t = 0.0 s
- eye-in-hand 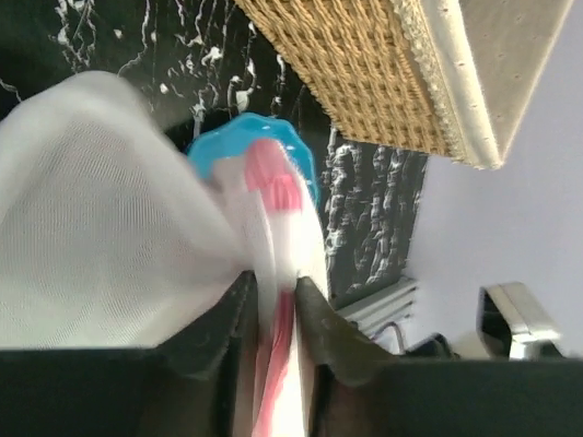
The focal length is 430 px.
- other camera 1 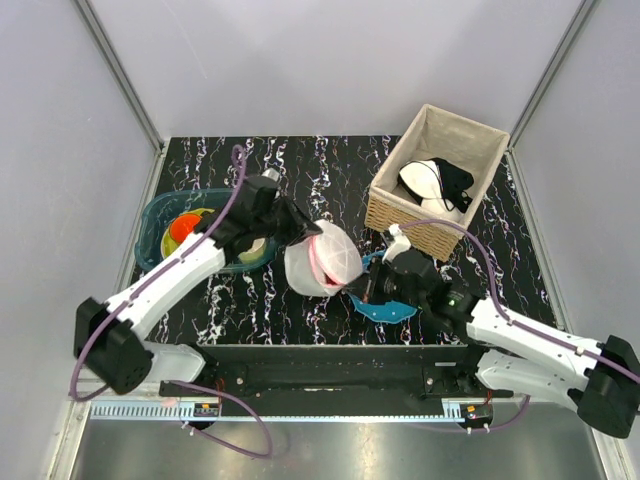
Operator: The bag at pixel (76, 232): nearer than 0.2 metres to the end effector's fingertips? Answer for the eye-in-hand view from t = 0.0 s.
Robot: yes
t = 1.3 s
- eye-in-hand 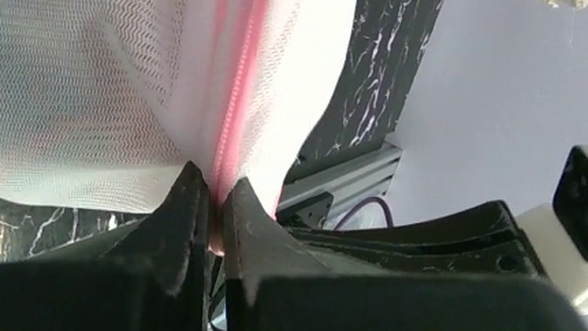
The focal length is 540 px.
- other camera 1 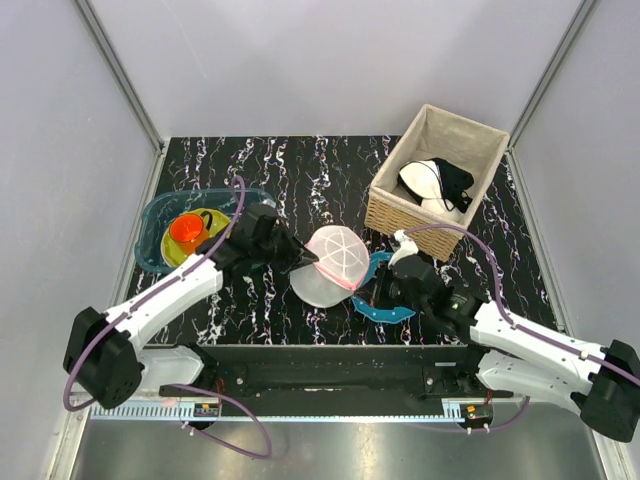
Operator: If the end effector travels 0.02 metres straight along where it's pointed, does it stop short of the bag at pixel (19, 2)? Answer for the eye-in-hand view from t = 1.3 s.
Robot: yes
